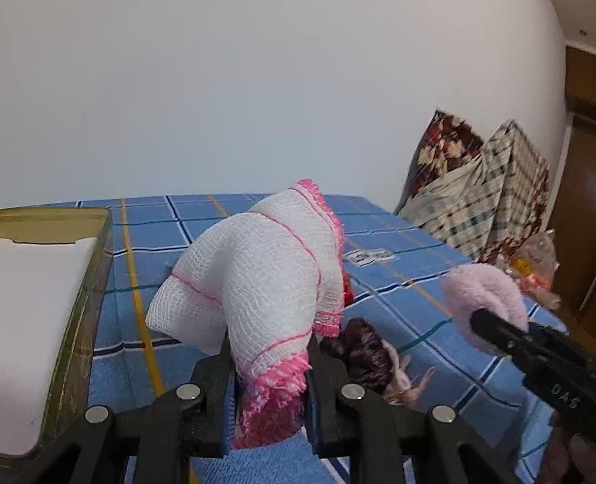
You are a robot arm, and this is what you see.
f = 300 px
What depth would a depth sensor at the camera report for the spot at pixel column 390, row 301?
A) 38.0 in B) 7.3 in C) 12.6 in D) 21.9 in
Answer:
C
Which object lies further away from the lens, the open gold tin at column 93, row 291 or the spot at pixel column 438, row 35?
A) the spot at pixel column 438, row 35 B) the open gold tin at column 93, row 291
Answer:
A
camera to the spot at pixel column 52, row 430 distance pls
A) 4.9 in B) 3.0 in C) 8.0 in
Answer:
B
